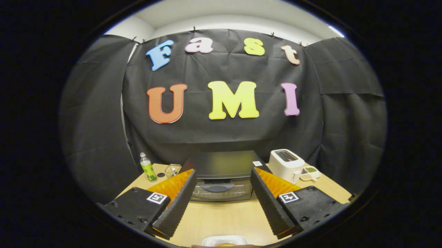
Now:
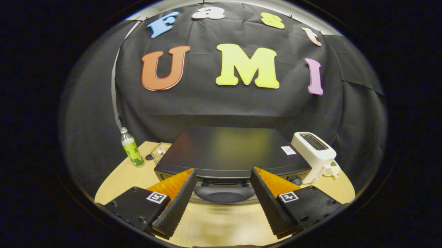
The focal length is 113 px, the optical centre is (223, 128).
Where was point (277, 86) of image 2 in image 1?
[257, 115]
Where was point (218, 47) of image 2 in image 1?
[209, 85]
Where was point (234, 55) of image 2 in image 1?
[222, 92]
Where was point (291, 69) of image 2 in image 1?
[269, 97]
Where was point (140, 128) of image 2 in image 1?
[148, 153]
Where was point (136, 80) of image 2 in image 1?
[144, 112]
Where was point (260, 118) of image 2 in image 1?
[245, 142]
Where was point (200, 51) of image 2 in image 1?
[195, 90]
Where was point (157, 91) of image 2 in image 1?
[163, 124]
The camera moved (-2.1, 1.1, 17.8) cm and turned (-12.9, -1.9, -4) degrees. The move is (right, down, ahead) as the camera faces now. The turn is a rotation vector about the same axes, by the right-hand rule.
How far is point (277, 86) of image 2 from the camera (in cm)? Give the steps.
Match in image 1: (257, 115)
Lens distortion: too large to triangulate
Depth ≈ 52.0 cm
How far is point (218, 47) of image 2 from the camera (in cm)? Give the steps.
Match in image 1: (209, 85)
Lens distortion: too large to triangulate
Depth ≈ 46.3 cm
